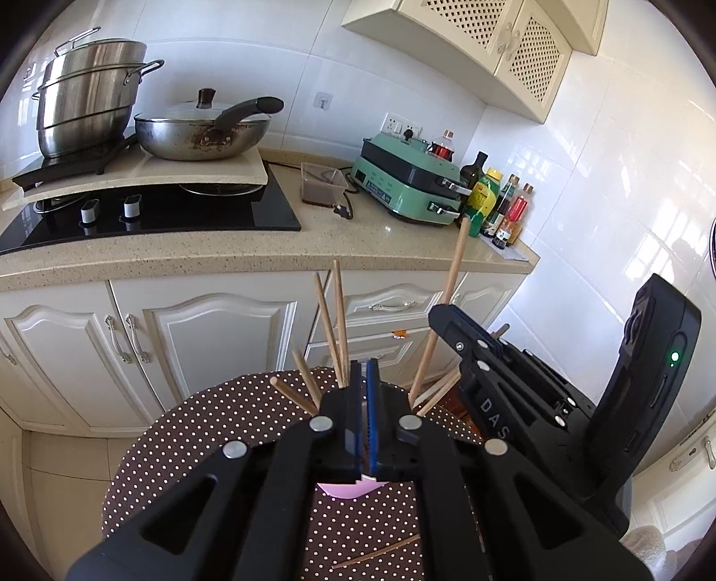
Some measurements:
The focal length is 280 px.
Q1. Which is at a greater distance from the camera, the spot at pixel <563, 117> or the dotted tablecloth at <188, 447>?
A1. The spot at pixel <563, 117>

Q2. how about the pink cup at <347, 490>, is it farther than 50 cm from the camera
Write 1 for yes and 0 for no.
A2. 0

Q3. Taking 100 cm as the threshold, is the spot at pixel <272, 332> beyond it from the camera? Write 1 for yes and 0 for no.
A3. 0

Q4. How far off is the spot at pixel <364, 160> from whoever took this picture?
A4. 74.6 cm

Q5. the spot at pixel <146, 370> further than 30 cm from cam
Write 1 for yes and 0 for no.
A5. 1

